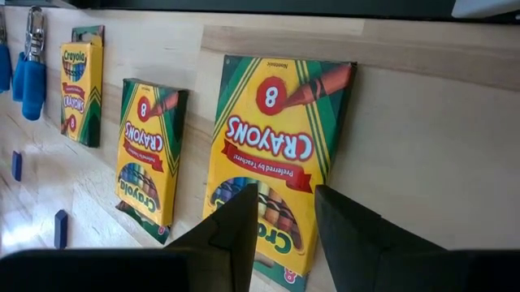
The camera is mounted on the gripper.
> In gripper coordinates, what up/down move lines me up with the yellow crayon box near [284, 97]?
up: 36 millimeters
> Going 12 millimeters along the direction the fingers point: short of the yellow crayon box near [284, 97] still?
yes
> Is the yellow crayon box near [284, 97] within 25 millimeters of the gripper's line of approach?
no
